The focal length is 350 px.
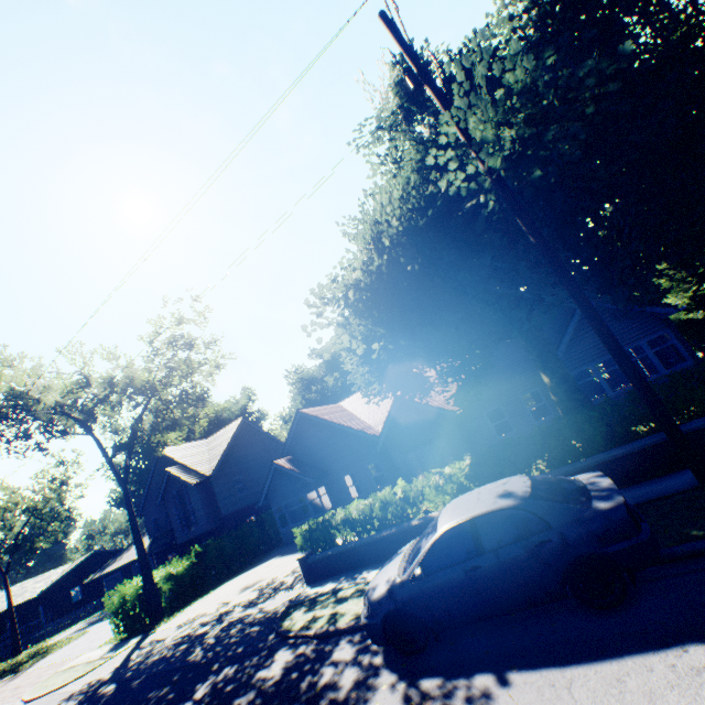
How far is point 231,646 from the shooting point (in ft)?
31.9

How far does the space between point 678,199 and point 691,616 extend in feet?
25.7

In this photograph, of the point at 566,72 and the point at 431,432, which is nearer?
the point at 566,72

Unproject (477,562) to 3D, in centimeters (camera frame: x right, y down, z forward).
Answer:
(192, 322, 541)

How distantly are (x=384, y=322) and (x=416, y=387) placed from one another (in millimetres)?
3376

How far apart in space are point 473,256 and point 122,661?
1929 centimetres

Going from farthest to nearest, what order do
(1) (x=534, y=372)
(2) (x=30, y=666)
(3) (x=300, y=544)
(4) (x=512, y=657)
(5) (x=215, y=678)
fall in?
(2) (x=30, y=666), (1) (x=534, y=372), (3) (x=300, y=544), (5) (x=215, y=678), (4) (x=512, y=657)

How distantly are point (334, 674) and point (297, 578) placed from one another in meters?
8.37

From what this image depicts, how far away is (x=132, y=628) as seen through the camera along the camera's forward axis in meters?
17.7

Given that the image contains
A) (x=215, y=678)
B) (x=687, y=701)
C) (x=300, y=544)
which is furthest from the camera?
(x=300, y=544)

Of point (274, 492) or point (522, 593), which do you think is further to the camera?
point (274, 492)

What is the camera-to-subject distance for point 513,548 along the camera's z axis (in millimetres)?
5234

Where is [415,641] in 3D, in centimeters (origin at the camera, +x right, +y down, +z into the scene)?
(103, 469, 572)

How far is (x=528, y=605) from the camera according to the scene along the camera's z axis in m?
5.15

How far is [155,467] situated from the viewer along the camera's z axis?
32.5 m

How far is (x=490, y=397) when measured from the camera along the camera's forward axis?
19.0 m

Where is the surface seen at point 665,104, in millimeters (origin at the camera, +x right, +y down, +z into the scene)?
(5029, -3986, 5656)

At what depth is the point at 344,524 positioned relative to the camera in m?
11.9

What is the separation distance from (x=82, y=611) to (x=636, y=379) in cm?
5566

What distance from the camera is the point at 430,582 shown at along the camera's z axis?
18.6 ft

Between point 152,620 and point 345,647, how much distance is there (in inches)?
674

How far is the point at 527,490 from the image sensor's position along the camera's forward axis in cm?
567

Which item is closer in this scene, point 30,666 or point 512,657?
point 512,657
